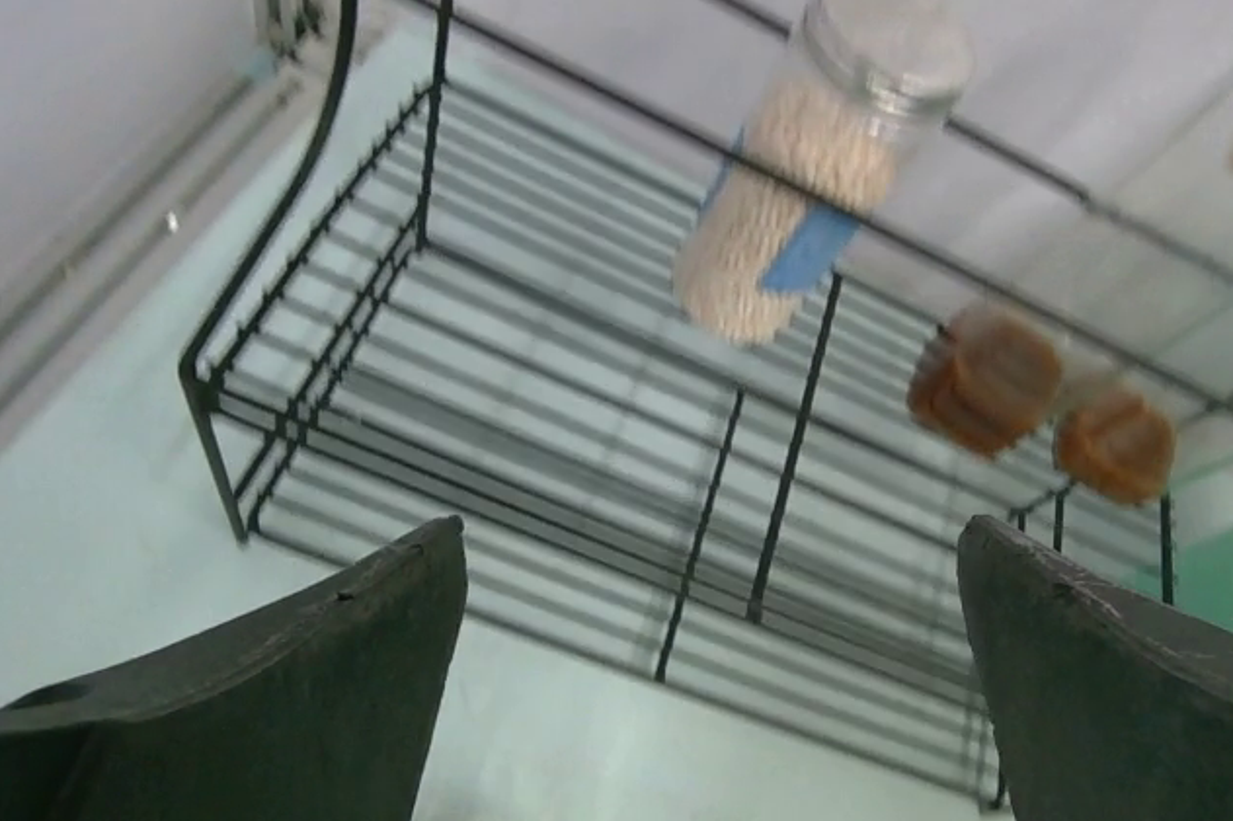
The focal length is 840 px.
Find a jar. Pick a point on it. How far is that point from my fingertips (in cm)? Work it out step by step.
Where the fingertips would meet: at (710, 542), depth ≈ 14.9 cm
Jar: at (867, 86), depth ≈ 26.8 cm
Forward = object depth - fingertip depth = 26.8 - 14.9 = 11.9 cm
Right of the fingertips ≈ 4.9 cm
Down from the fingertips ≈ -13.0 cm
Straight-line distance = √(forward² + right² + down²) = √(11.9² + 4.9² + (-13.0)²) = 18.3 cm
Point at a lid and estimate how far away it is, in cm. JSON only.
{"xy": [882, 34], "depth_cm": 26.8}
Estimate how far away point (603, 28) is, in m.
0.527
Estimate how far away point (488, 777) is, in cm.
39.5
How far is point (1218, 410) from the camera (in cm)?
35.0
